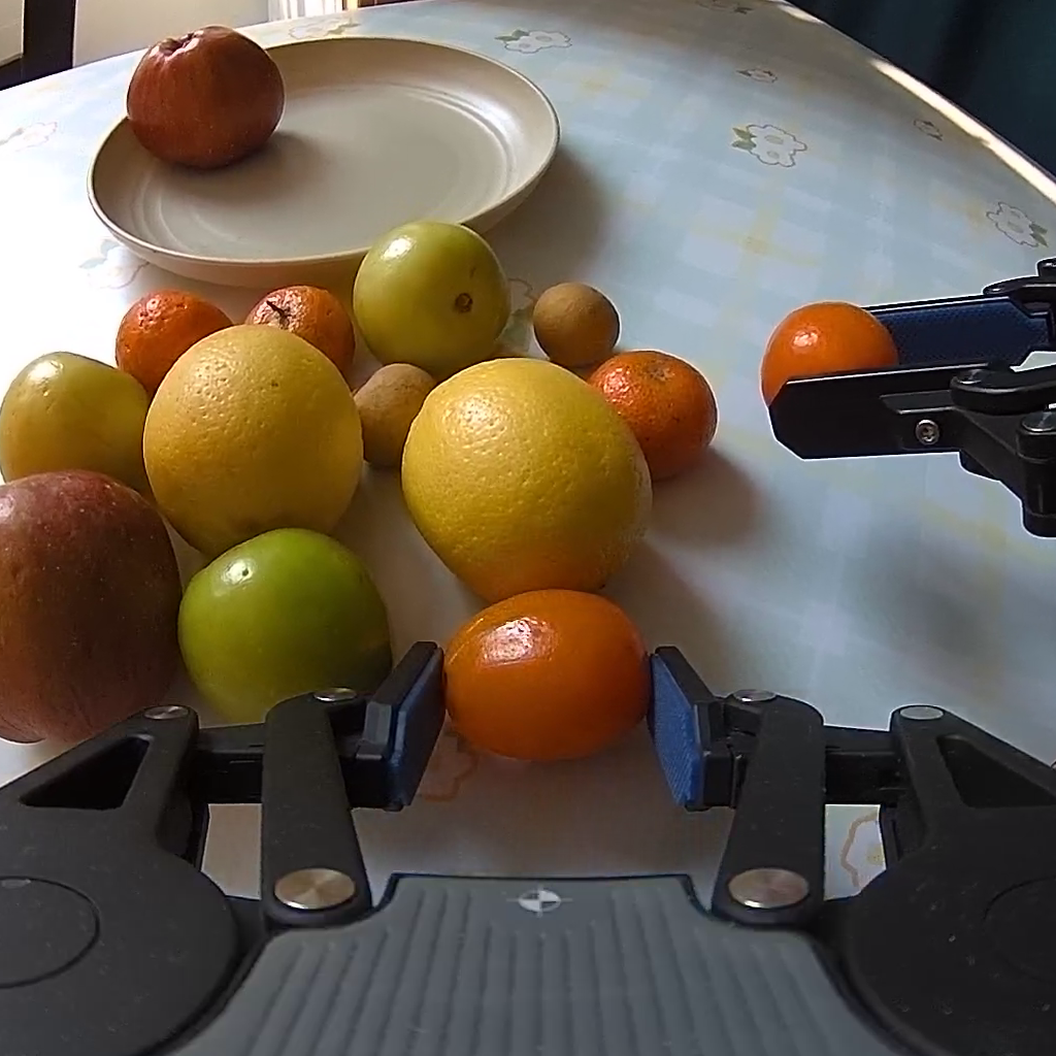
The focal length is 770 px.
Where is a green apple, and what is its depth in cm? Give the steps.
Location: (432, 295)
Edges: (360, 332), (499, 265)
Size in pixels = sqrt((499 - 360)**2 + (332 - 265)**2) = 154 px
Real size ~ 4.4 cm
Depth = focal length * real size / size in pixels = 770 * 4.4 / 154 = 22.0 cm
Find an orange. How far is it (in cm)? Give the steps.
Location: (547, 672)
Edges: (539, 591), (553, 759)
Size in pixels = sqrt((553 - 539)**2 + (759 - 591)**2) = 169 px
Real size ~ 3.3 cm
Depth = focal length * real size / size in pixels = 770 * 3.3 / 169 = 15.0 cm
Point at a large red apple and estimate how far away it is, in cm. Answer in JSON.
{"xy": [203, 95], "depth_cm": 26.2}
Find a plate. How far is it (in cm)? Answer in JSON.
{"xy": [392, 132], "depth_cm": 31.9}
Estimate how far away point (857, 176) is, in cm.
35.2
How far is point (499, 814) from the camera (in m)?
0.163
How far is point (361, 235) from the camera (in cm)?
27.3
